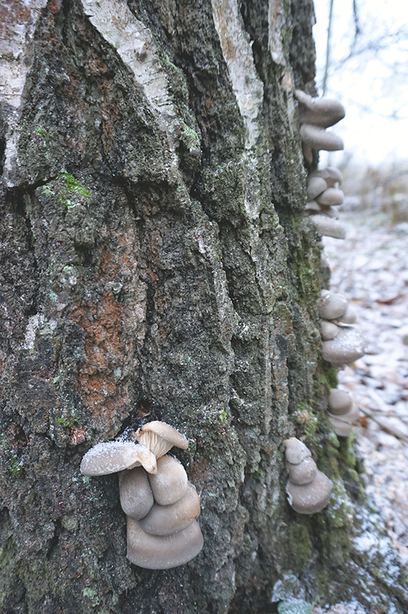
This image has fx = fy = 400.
What's the camera depth reading for the mushroom cap located at column 116, row 458? 28.5 centimetres.
What's the camera depth reading for the mushroom cluster located at column 152, row 496? 31.3 centimetres.
How long would the mushroom cluster located at column 152, row 496 be if I held it up to a ruler? 11.0 centimetres.
Taking depth into account, what's the distance between the mushroom cluster located at column 152, row 496 and the mushroom cap located at column 116, row 458? 5.4 centimetres.
